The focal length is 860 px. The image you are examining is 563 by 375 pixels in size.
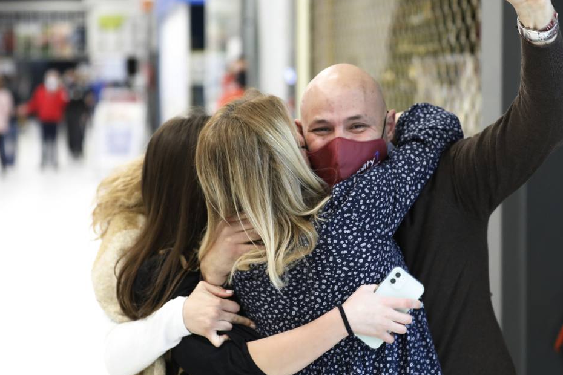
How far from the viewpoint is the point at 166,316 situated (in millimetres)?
1869

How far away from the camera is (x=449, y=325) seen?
1831mm

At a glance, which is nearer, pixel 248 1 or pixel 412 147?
pixel 412 147

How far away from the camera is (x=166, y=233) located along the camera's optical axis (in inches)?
79.3

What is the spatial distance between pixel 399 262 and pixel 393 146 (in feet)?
1.01

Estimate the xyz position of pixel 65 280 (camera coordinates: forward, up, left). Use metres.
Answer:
(6.76, -0.72, 1.67)

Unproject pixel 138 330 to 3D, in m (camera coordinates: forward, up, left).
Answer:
(1.92, -0.31, 0.31)

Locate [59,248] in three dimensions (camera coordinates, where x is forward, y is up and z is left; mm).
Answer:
(7998, -555, 2033)

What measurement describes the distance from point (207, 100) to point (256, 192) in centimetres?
1390

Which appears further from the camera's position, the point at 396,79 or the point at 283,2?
the point at 283,2

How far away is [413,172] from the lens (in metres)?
1.76

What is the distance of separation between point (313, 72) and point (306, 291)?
165 inches

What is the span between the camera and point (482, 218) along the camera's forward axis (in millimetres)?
1844

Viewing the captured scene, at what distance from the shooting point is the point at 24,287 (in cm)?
652

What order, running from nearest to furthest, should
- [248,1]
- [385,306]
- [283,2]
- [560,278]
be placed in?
[385,306] < [560,278] < [283,2] < [248,1]

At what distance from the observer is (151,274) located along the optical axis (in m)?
2.00

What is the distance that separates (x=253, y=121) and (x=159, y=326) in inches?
20.8

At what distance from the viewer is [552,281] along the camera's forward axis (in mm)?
2998

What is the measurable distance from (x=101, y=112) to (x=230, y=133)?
1186 cm

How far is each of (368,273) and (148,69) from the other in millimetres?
22235

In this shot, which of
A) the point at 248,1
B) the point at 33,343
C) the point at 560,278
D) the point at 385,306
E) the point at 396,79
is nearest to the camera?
the point at 385,306

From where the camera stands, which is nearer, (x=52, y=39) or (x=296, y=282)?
(x=296, y=282)

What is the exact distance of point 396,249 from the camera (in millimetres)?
1750
